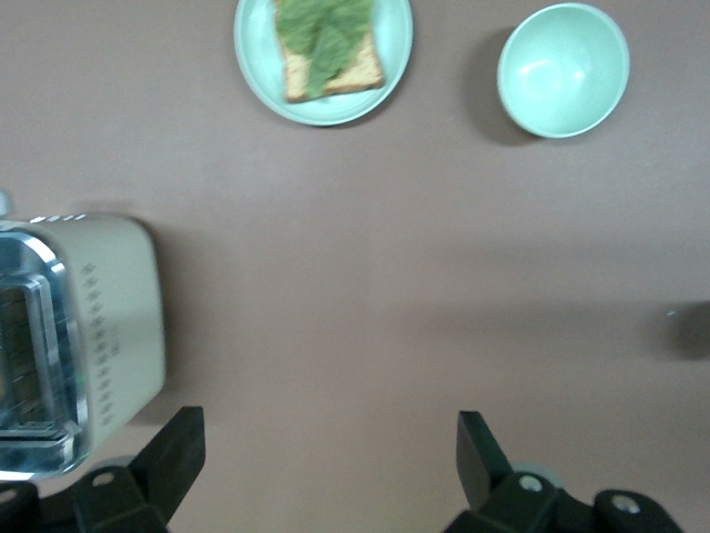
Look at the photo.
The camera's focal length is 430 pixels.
Which one is farther, camera-wise: the surface at [528, 52] or the surface at [382, 391]? Answer: The surface at [382, 391]
Taking 10 inches as the threshold, is the surface at [384, 498] beyond it from the camera? Answer: Yes
What distance is the surface at [662, 372] from the camera at (inches)? Answer: 22.1 inches
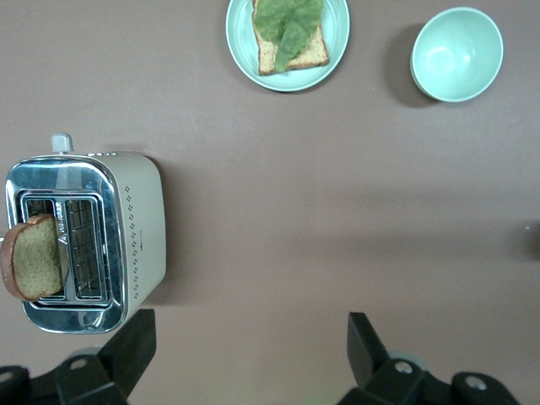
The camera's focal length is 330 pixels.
Which one is farther, camera-wise: the surface at [328, 16] or the surface at [243, 278]? Answer: The surface at [243, 278]
Taking 40 inches as the threshold, is the surface at [259, 246] beyond it from the camera? Answer: No
What distance is the surface at [396, 143] from the camera at (inches)? Answer: 22.4 inches
